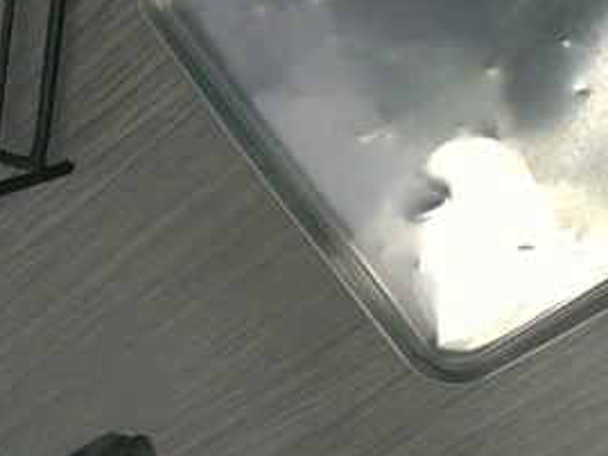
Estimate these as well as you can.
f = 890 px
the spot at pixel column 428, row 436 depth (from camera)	33.1 centimetres
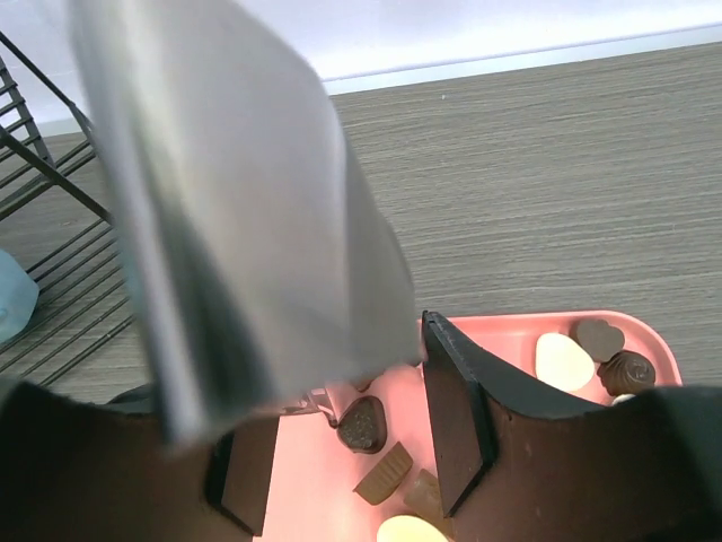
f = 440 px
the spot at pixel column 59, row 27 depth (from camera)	37.0 centimetres
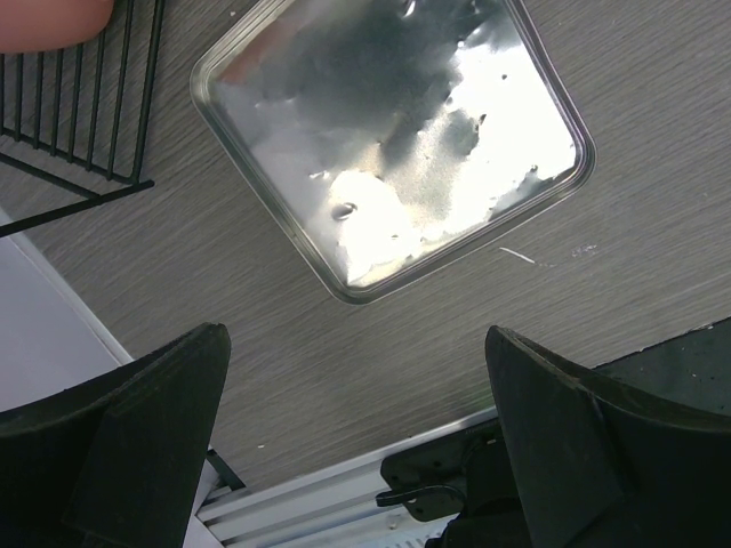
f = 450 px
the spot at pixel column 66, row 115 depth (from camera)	29.9 centimetres
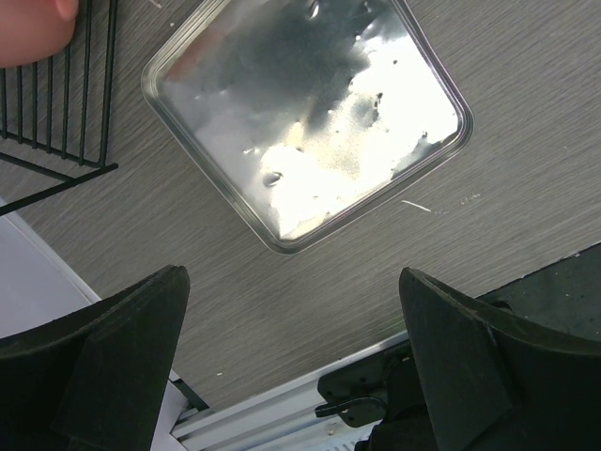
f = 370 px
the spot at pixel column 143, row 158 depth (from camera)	31.1 centimetres
